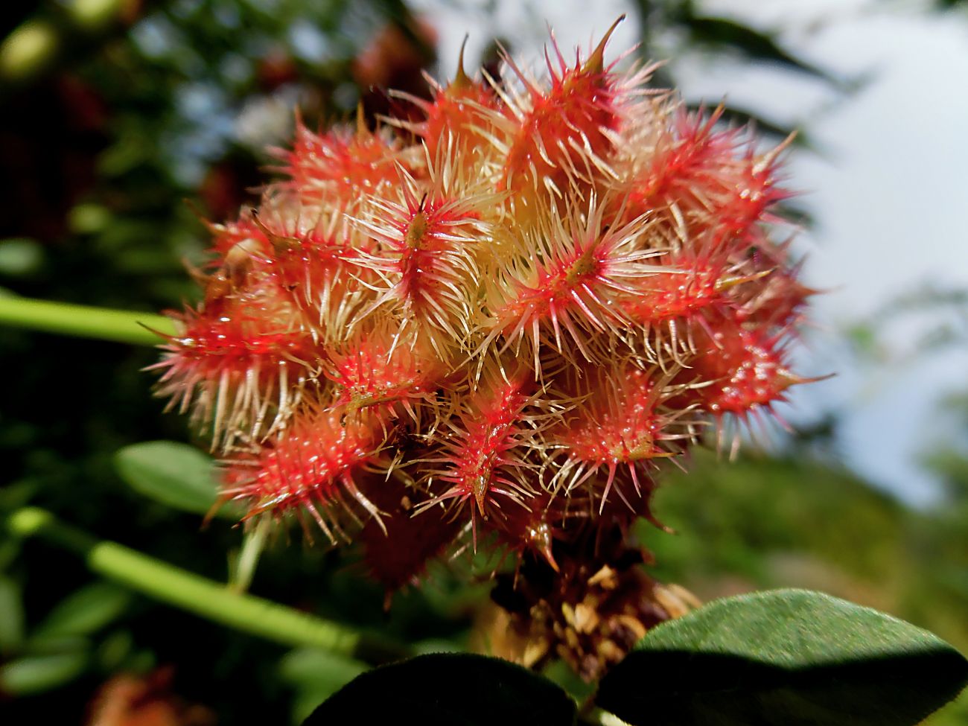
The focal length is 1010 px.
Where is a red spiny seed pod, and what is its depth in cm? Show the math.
Pixel: (497, 331)
Endpoints: (217, 447), (778, 220)
Size in pixels = √((778 - 217)² + (447 - 220)²) = 605 px
True size ≈ 2.7 cm
Depth = focal length · true size / size in pixels = 1010 · 2.7 / 605 = 4.5 cm
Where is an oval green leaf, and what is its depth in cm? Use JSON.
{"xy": [170, 474], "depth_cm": 6.0}
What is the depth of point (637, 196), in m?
0.046
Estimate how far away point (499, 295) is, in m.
0.043
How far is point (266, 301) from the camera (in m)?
0.046
